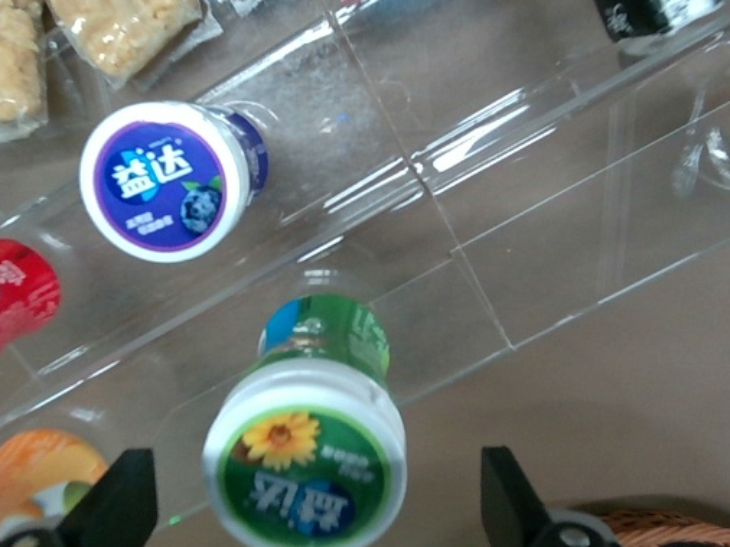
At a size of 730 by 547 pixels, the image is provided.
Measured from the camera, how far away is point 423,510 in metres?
0.42

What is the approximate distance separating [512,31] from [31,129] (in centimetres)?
27.9

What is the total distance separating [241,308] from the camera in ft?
1.23

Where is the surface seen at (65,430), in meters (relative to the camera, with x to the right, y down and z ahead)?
(-0.127, 0.067, 0.233)

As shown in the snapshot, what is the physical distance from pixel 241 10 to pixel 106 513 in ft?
0.96

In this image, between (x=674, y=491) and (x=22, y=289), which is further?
(x=674, y=491)

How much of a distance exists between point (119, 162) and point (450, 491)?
0.34 meters

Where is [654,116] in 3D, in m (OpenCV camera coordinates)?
(0.176, -0.096, 0.336)

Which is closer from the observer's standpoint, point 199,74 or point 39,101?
point 39,101

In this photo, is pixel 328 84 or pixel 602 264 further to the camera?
pixel 602 264

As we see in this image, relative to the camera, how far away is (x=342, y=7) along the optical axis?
0.32m

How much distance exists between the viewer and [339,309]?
205 mm

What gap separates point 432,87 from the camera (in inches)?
13.29

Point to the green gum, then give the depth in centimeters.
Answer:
(308,453), 14.4 centimeters

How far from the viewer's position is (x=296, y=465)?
145 mm

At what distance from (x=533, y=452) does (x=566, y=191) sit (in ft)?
0.63

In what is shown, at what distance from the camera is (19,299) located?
249 millimetres

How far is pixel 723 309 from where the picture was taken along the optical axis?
15.02 inches
